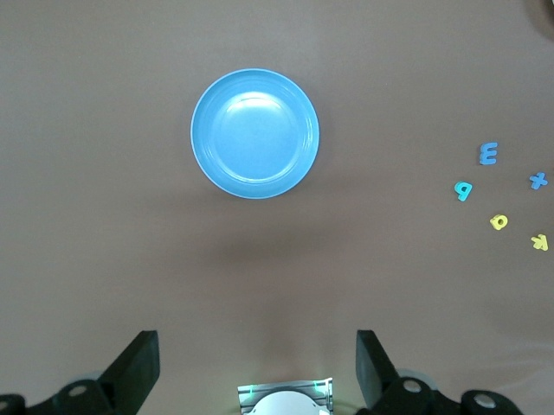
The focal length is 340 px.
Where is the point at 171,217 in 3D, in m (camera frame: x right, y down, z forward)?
(-0.183, 0.010, 0.567)

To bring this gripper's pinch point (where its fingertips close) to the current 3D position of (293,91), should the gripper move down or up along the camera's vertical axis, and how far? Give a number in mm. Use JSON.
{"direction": "up", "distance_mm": 244}

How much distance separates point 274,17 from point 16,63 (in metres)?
0.39

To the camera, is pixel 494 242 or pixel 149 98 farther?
pixel 494 242

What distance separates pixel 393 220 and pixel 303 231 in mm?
160

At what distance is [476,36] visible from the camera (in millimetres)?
512

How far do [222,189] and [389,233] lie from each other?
303 millimetres

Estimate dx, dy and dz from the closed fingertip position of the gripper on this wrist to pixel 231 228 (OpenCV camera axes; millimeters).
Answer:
(-72, -32, 414)

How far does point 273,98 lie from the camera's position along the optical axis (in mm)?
519

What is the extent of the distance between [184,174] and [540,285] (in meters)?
0.70

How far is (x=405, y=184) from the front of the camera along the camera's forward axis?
57.4cm

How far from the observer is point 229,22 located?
1.607 feet

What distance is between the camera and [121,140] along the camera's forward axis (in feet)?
1.73

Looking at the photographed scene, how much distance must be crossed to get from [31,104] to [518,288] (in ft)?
2.98

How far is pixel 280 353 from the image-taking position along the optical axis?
2.151 ft

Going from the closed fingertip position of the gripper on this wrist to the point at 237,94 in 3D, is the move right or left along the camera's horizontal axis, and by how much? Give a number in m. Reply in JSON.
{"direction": "left", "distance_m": 0.054}

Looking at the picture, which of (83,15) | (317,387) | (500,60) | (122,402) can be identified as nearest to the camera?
(122,402)

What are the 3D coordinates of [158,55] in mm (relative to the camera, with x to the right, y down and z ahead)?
(-180, -232, 497)

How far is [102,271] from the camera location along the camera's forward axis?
588 millimetres

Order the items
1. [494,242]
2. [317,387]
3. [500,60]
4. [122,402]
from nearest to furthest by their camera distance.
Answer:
1. [122,402]
2. [500,60]
3. [494,242]
4. [317,387]

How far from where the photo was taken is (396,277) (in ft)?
2.04

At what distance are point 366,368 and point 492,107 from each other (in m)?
0.57

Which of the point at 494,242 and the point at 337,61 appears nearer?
the point at 337,61

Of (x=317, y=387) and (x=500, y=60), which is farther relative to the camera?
(x=317, y=387)

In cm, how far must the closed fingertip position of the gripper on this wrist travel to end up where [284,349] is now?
53.3

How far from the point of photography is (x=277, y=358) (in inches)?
25.93

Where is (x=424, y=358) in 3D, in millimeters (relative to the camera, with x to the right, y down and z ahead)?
(295, 300, 678)
